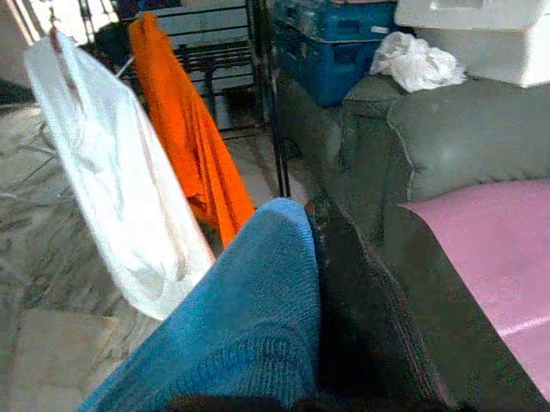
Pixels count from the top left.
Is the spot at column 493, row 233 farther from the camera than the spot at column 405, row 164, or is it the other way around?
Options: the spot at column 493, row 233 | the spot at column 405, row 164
the spot at column 405, row 164
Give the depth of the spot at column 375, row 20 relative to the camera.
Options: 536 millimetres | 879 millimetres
879 millimetres
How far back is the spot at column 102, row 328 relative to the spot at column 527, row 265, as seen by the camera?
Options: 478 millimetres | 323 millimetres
478 millimetres
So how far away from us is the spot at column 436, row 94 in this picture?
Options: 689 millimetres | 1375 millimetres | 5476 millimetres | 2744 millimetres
689 millimetres
